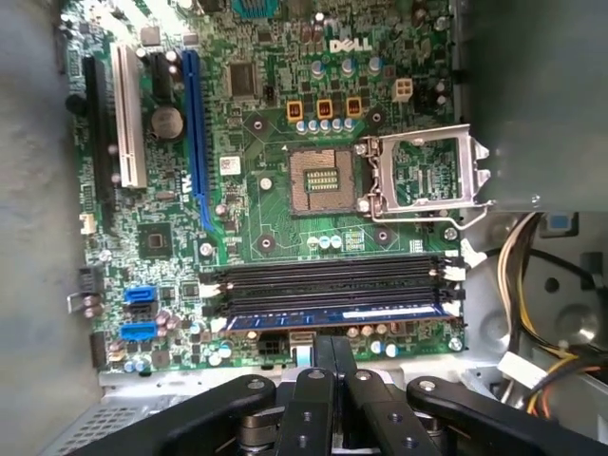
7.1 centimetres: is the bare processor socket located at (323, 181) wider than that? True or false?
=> false
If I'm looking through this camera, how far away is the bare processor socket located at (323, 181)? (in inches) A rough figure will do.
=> 9 inches
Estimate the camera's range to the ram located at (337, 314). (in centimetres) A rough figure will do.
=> 23 centimetres
